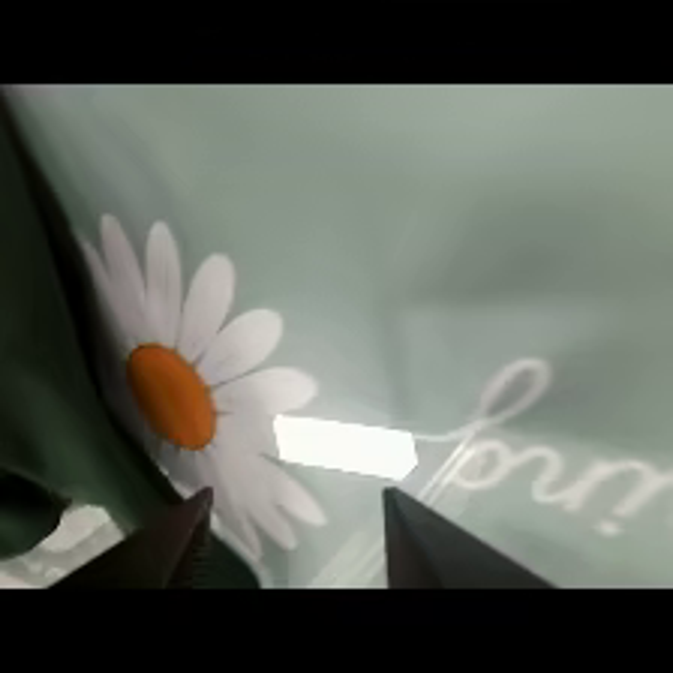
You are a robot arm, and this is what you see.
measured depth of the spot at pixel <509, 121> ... 14.2 cm.
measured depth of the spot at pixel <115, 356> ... 25.5 cm.
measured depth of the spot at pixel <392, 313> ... 17.7 cm.
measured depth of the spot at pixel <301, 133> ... 17.0 cm.
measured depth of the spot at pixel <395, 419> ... 19.1 cm.
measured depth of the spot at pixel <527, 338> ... 15.8 cm.
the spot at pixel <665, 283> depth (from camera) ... 13.7 cm.
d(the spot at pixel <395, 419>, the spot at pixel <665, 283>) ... 7.7 cm.
